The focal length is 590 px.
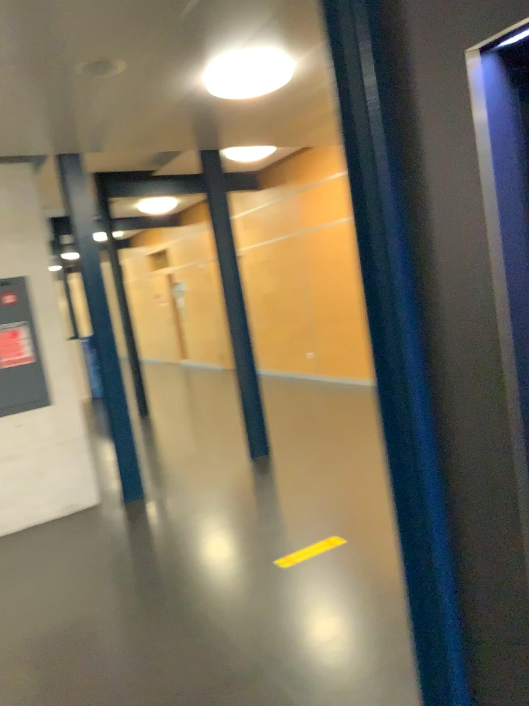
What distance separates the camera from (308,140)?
477 centimetres

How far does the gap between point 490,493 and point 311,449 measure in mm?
3577

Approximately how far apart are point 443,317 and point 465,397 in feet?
0.67

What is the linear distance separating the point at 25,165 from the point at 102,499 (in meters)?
2.51

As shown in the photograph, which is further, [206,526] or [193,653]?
[206,526]

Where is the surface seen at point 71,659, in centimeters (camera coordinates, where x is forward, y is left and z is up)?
(253, 82, -134)

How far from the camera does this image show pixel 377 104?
1510 millimetres

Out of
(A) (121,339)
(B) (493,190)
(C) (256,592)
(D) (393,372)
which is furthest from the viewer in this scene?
(A) (121,339)

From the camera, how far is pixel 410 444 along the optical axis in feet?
5.37

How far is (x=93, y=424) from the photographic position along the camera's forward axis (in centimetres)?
454

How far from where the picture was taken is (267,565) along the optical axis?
3064 mm

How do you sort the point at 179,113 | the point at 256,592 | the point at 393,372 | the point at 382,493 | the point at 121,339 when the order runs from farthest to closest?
the point at 121,339
the point at 382,493
the point at 179,113
the point at 256,592
the point at 393,372

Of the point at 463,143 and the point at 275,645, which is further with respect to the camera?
the point at 275,645

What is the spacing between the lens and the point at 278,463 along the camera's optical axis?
4.79 meters

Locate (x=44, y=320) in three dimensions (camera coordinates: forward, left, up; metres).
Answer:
(4.29, 1.59, 0.18)

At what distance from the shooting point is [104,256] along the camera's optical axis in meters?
4.30

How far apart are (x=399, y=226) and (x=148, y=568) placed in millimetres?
2511

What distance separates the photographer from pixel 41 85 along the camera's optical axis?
9.32ft

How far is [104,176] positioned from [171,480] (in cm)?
244

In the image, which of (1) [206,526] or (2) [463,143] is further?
(1) [206,526]

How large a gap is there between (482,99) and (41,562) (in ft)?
11.4

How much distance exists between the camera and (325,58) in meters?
3.00

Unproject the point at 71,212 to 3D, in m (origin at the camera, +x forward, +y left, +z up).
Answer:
(4.28, 1.39, 0.96)
